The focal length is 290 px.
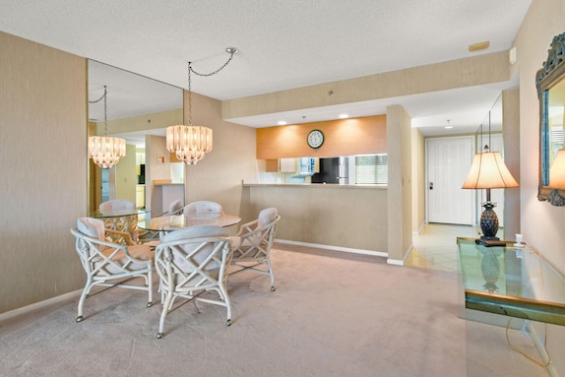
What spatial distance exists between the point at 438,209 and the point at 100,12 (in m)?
7.12

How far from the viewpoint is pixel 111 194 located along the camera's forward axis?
136 inches

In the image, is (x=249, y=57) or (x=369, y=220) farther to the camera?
(x=369, y=220)

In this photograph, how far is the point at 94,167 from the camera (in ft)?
10.8

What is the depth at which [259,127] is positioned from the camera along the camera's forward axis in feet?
18.6

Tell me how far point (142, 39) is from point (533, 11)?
3187mm

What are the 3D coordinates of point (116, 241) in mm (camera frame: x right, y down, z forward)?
(-1747, 561, 3157)

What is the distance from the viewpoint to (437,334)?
2158 mm

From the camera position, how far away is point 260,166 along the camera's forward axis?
5.84 m

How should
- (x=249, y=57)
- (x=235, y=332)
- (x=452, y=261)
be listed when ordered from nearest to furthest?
(x=235, y=332)
(x=249, y=57)
(x=452, y=261)

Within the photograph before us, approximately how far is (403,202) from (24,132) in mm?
4255

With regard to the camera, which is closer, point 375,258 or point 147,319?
point 147,319

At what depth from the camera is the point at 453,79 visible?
315 cm

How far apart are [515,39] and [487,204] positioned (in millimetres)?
1573

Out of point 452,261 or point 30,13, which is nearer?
point 30,13

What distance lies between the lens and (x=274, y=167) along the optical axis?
19.5ft

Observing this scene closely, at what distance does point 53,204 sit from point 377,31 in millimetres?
3471

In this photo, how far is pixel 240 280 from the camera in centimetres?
339

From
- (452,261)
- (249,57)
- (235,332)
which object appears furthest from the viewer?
(452,261)

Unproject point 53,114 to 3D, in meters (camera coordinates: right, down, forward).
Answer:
(-2.23, -0.72, 2.95)

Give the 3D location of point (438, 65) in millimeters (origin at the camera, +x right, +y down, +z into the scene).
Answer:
(1758, -1383, 3229)

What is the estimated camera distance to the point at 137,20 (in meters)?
2.42

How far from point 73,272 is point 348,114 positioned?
4.05 metres
